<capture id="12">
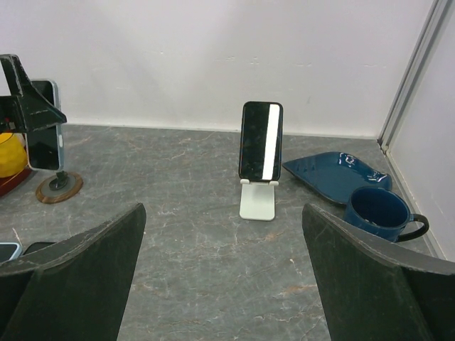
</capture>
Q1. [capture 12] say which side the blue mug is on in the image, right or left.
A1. right

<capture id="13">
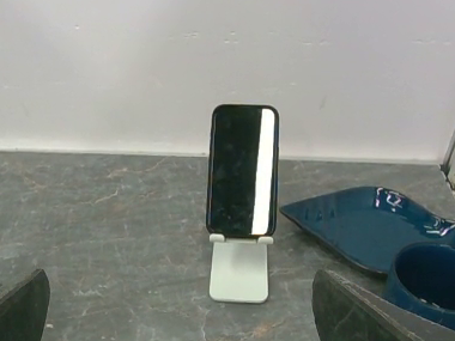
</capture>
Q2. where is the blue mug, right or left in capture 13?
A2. right

